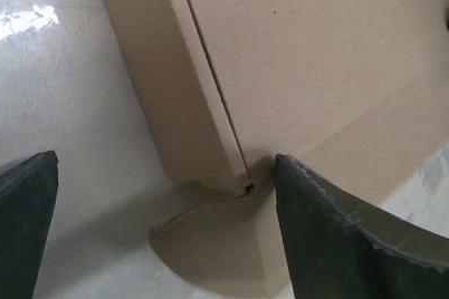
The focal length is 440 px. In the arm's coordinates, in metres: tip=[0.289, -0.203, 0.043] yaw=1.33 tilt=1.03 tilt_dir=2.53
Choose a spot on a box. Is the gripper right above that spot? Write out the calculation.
Box: at (278, 20)
Going straight down, the gripper lands at: (123, 157)
Offset right in the image ≈ 0.034 m
Offset up in the image ≈ 0.050 m
Image right, in the arm's axes = (cos(yaw), sin(yaw)) = (cos(1.33), sin(1.33)) = (0.238, 0.971)
Image up, in the arm's axes = (-sin(yaw), cos(yaw)) = (-0.971, 0.238)
Move = offset right * image right + offset up * image up = 0.034 * (0.238, 0.971) + 0.050 * (-0.971, 0.238) = (-0.040, 0.045) m
Target = tip + move = (0.289, -0.203) + (-0.040, 0.045) = (0.249, -0.158) m
Length of the move = sqrt((-0.040)^2 + 0.045^2) = 0.060 m
Lined up (within 0.02 m)? 0.060 >= 0.02, so no
